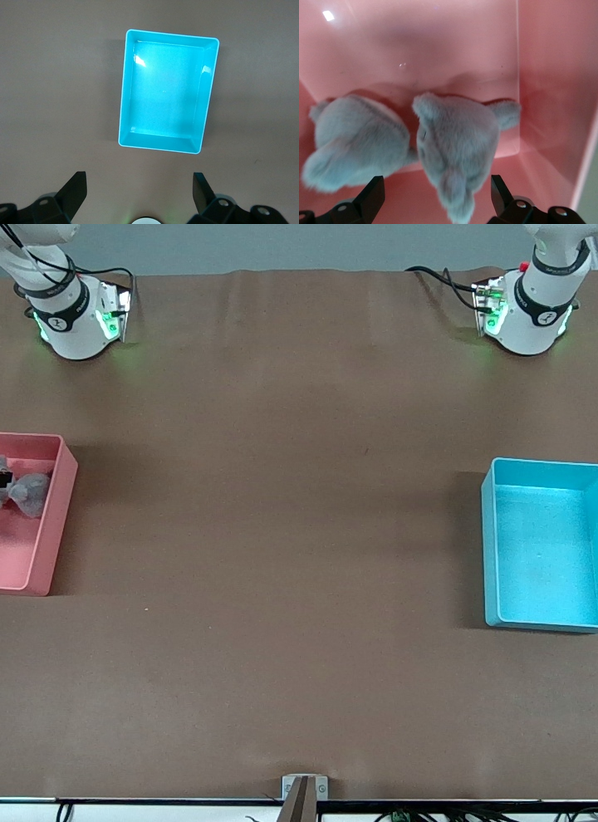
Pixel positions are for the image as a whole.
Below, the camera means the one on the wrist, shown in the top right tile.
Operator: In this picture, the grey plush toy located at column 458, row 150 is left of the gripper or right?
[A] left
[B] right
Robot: B
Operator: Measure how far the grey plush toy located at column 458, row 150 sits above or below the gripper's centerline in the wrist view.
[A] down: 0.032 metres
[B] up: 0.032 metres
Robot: B
